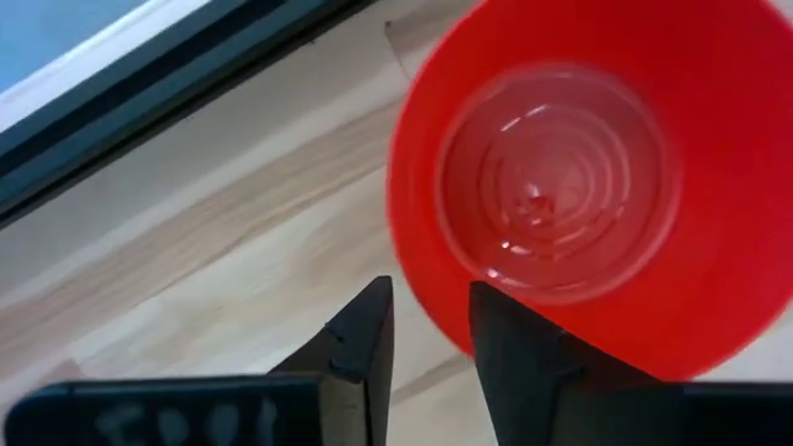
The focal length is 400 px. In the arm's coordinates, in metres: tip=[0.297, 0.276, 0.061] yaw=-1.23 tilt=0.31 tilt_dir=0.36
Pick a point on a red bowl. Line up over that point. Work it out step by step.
Red bowl: at (698, 55)
Spot straight below the gripper: (432, 284)
Offset right in the picture ≈ 0.084 m
Offset up in the picture ≈ 0.073 m
Picture right, in the arm's axes = (cos(yaw), sin(yaw)) = (cos(-1.23), sin(-1.23)) = (0.334, -0.942)
Picture up, in the arm's axes = (-sin(yaw), cos(yaw)) = (0.942, 0.334)
Move = offset right × picture right + offset up × picture up = 0.084 × (0.334, -0.942) + 0.073 × (0.942, 0.334) = (0.097, -0.055) m
New position = tip + move = (0.297, 0.276) + (0.097, -0.055) = (0.394, 0.221) m
Distance to move = √(0.097² + (-0.055)²) = 0.112 m
Already lined up (within 0.02 m)? 0.112 ≥ 0.02, so no
